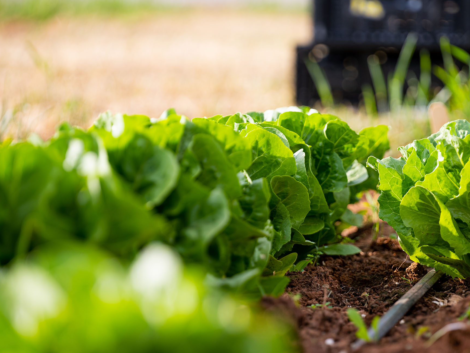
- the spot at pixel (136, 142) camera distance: 53 cm
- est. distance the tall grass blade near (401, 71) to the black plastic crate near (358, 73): 10 cm
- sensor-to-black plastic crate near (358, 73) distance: 135 cm
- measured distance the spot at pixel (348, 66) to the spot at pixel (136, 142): 88 cm
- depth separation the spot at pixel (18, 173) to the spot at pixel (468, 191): 10 cm
